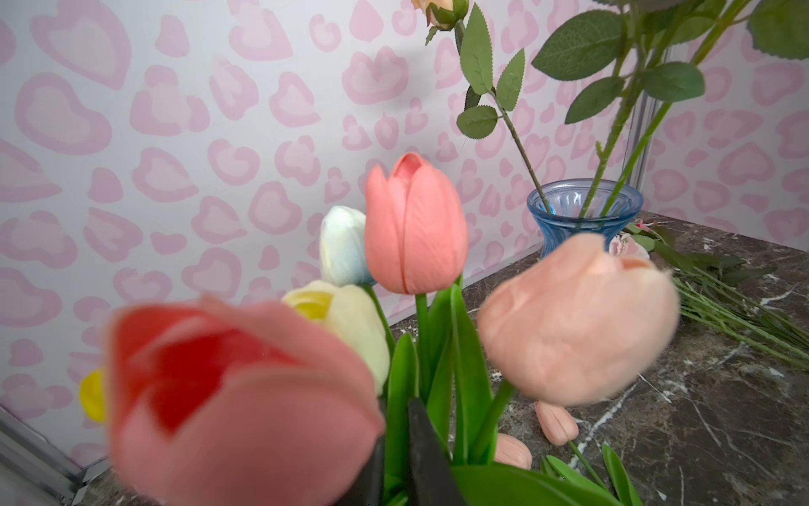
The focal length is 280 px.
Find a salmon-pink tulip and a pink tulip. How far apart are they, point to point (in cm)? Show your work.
Salmon-pink tulip: pixel (577, 324), depth ≈ 6.5 cm
Pink tulip: pixel (417, 236), depth ≈ 8.3 cm
Offset in the image plane ≈ 4.0 cm
Depth offset = 8.3 - 6.5 = 1.8 cm
Total distance = √(offset in the image plane² + depth offset²) = √(4.0² + 1.8²) = 4.4 cm
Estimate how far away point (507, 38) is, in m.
0.47
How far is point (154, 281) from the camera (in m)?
0.38
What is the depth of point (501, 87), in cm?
29.6
